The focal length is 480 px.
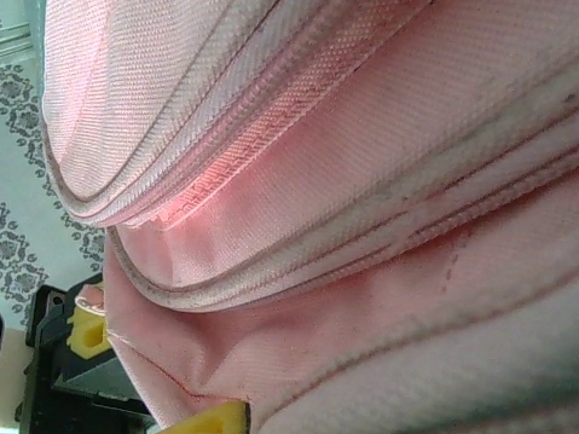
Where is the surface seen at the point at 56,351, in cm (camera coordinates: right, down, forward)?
(-10.4, 5.9, 20.0)

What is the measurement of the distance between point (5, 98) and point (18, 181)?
14.5 centimetres

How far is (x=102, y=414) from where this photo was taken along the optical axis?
0.660ft

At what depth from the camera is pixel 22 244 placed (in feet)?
2.38

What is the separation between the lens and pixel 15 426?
19.4cm

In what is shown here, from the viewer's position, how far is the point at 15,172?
74.5 cm

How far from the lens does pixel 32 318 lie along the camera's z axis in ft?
0.76

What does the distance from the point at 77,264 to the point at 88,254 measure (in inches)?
0.93

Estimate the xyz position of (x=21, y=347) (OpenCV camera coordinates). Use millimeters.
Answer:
(-129, 62, 214)

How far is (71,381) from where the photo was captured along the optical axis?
18.3 centimetres

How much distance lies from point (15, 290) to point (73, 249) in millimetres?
108

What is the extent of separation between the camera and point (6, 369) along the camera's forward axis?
0.20 metres

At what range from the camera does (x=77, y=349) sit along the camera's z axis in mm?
190

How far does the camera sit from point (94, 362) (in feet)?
0.59

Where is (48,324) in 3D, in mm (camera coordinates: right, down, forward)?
(-111, 50, 208)

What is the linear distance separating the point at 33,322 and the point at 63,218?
58.9 centimetres
